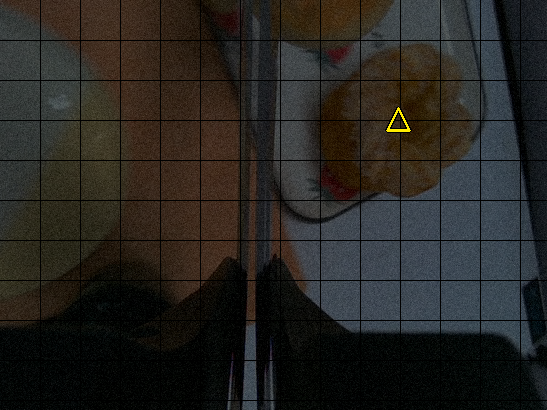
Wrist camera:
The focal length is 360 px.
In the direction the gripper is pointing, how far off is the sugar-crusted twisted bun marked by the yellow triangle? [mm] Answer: 182 mm
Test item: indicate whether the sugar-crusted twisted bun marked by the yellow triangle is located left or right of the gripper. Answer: right
